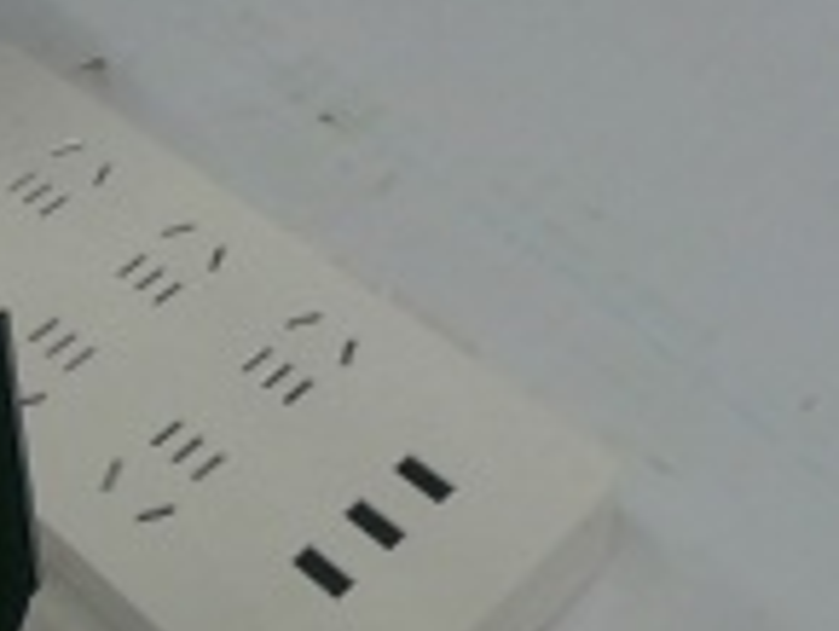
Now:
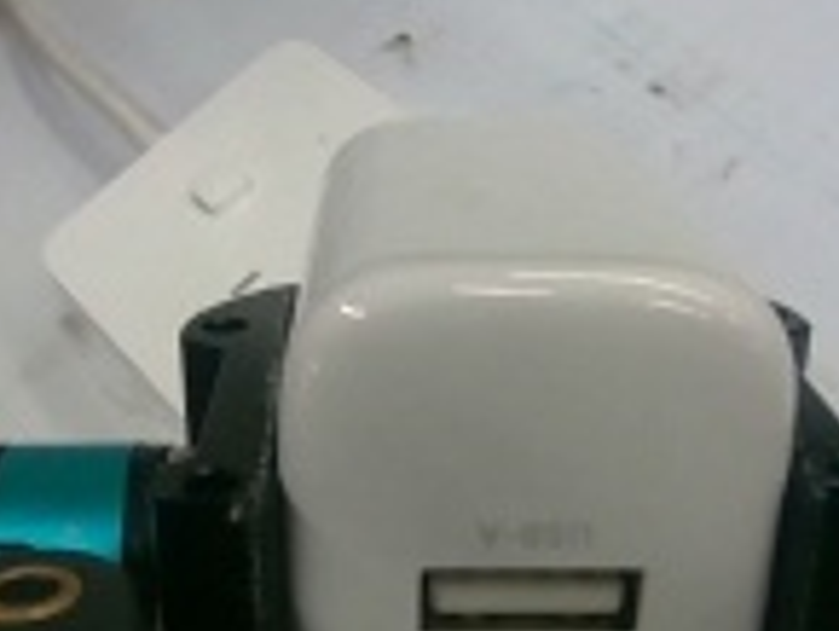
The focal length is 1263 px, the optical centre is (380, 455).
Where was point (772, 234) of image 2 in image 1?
[423, 235]
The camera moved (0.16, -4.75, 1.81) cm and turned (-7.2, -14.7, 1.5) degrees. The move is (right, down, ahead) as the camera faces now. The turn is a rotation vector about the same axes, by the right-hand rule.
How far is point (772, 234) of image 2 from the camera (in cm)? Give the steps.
Match in image 1: (423, 235)
Lens distortion: small
Corrected for the turn = (423, 235) rotated by (7.2, 14.7, -1.5) degrees = (756, 47)
Parallax in y = 47 - 234 = -187 px
Pixels from centre = 47 - 455 = -408 px
Depth = (focal length * move down - pixels from centre * move ahead) / parallax = (1263 * (-4.75) - (-408) * 1.81) / (-187) = (-5999.25 - (-738.48)) / (-187) = -5260.77 / (-187) = 28.1 cm
